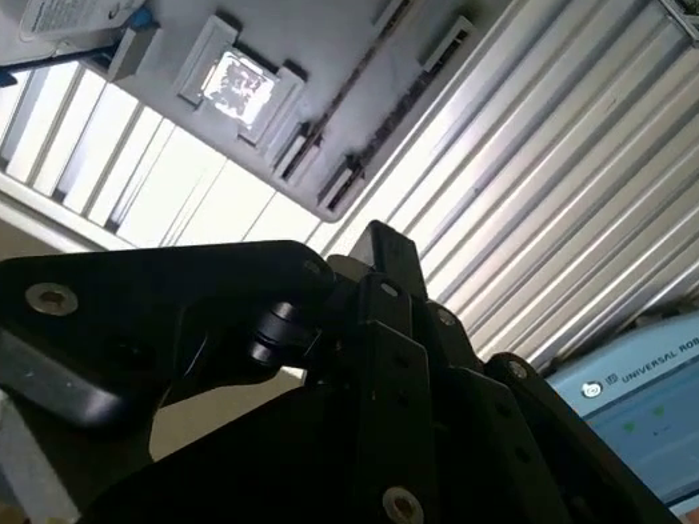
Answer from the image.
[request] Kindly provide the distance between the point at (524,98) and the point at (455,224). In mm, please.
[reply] 98 millimetres.
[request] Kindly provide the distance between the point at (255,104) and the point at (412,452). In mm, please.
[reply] 289 millimetres.
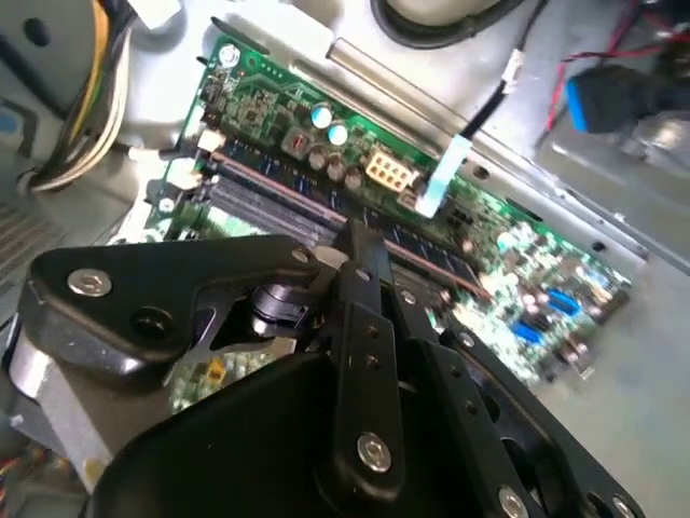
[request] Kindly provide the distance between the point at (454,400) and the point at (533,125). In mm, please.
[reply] 171 millimetres.
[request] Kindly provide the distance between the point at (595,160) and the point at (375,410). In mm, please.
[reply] 153 millimetres.
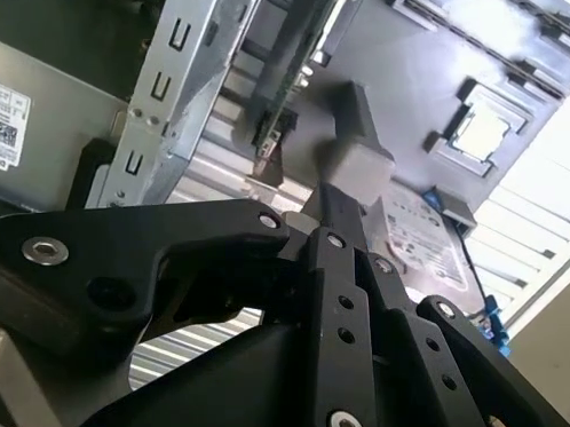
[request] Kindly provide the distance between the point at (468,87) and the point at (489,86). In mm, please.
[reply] 15 millimetres.
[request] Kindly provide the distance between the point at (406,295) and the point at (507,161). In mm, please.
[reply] 293 millimetres.
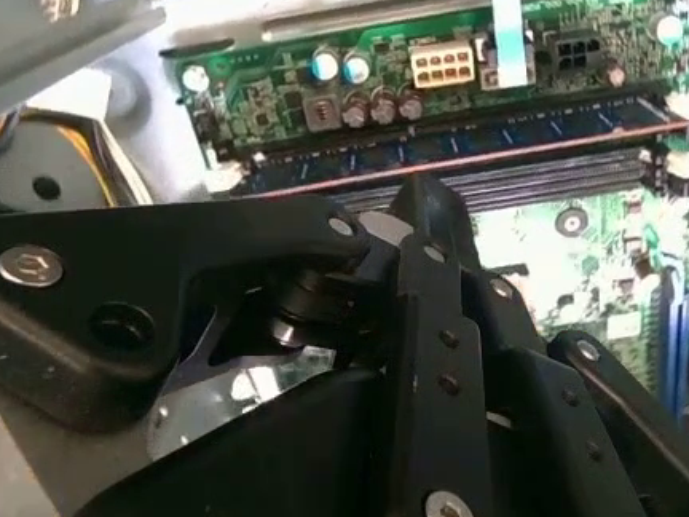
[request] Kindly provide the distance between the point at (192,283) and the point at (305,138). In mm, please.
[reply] 134 millimetres.
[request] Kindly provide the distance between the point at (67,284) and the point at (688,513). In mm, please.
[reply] 88 millimetres.
